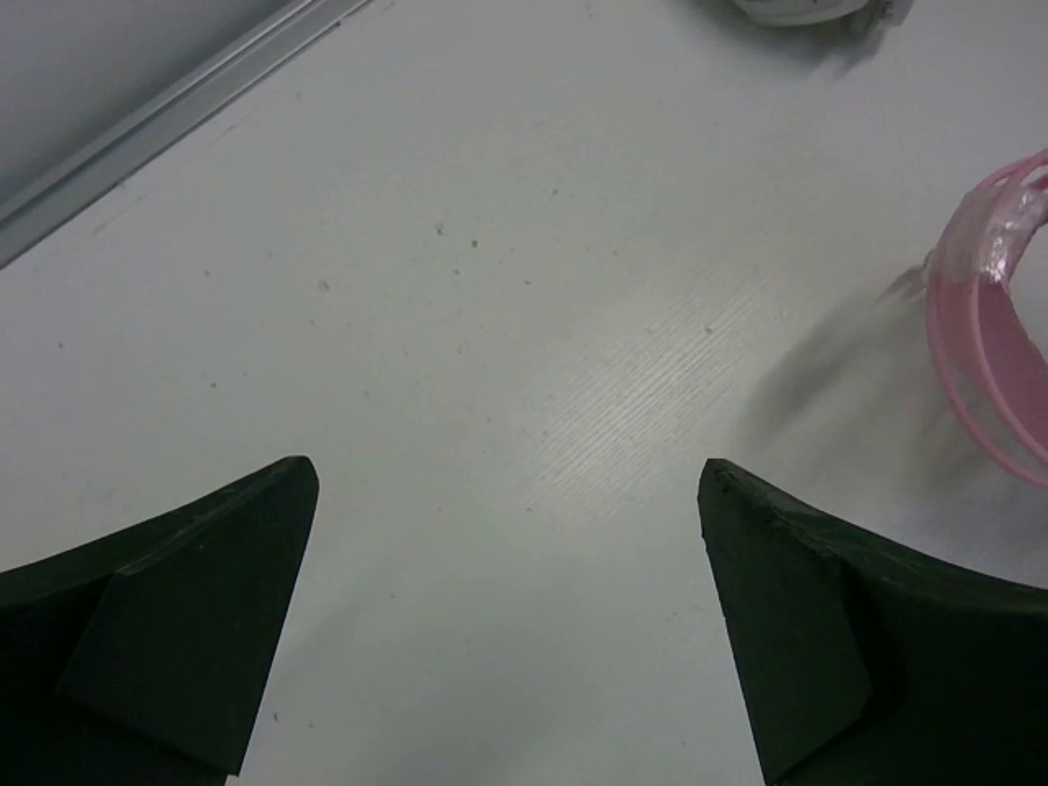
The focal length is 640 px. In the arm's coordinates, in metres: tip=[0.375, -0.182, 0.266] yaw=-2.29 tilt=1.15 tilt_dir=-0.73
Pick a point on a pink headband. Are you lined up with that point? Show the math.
Pink headband: at (988, 361)
Spot straight below the gripper: (508, 528)
Error right in the image: about 0.217 m
Error up in the image: about 0.064 m
Image right, in the arm's axes = (cos(yaw), sin(yaw)) = (cos(-2.29), sin(-2.29)) = (-0.659, -0.752)
Image up, in the arm's axes = (-sin(yaw), cos(yaw)) = (0.752, -0.659)
Move = error right * image right + error up * image up = 0.217 * (-0.659, -0.752) + 0.064 * (0.752, -0.659) = (-0.095, -0.205) m
Target = tip + move = (0.375, -0.182) + (-0.095, -0.205) = (0.280, -0.387) m
Distance to move = sqrt((-0.095)^2 + (-0.205)^2) = 0.226 m
Lined up (within 0.02 m)? 0.226 >= 0.02, so no
